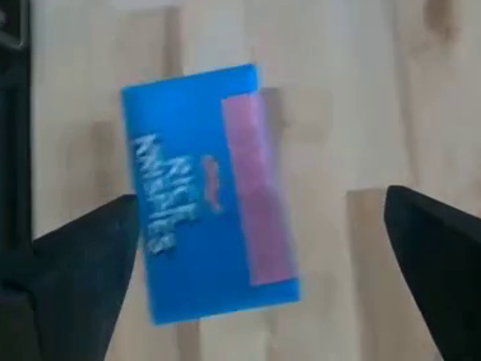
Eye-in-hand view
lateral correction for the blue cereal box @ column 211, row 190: Left
